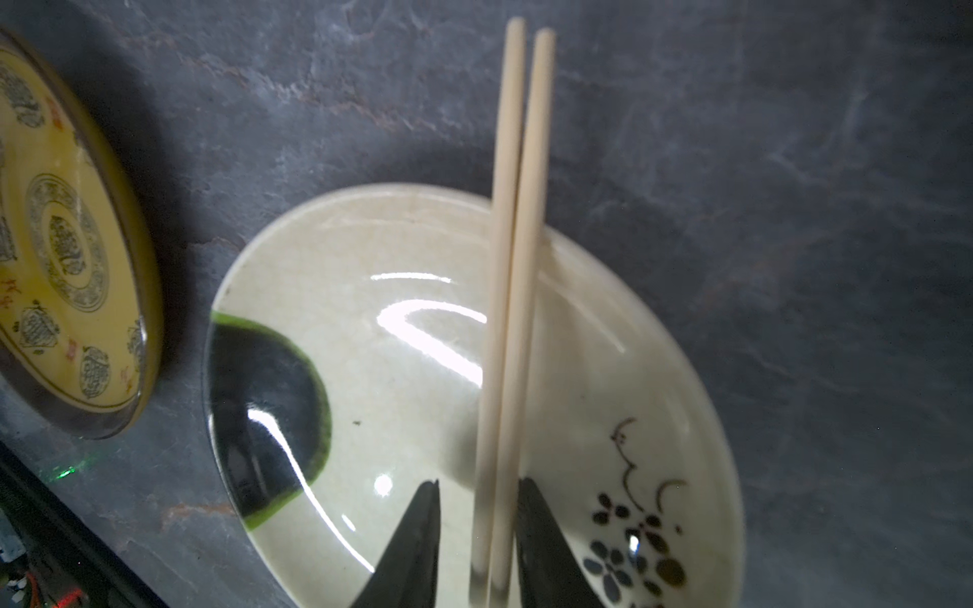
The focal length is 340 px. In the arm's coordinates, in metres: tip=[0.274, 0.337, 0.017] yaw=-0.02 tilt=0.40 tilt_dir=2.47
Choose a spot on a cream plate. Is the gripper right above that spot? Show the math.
Cream plate: at (325, 221)
Spot straight below the gripper: (478, 496)
Error right in the image: about -0.036 m
Error up in the image: about 0.070 m
Image right, in the arm's axes = (cos(yaw), sin(yaw)) = (cos(-0.02), sin(-0.02)) = (1.000, -0.020)
Image up, in the arm's axes = (-sin(yaw), cos(yaw)) = (0.020, 1.000)
Move = error right * image right + error up * image up = -0.036 * (1.000, -0.020) + 0.070 * (0.020, 1.000) = (-0.035, 0.071) m
Goal = tip + move = (0.274, 0.337) + (-0.035, 0.071) = (0.239, 0.408) m
Distance to move = sqrt((-0.035)^2 + 0.071^2) = 0.079 m
Lined up (within 0.02 m)? 0.079 >= 0.02, so no
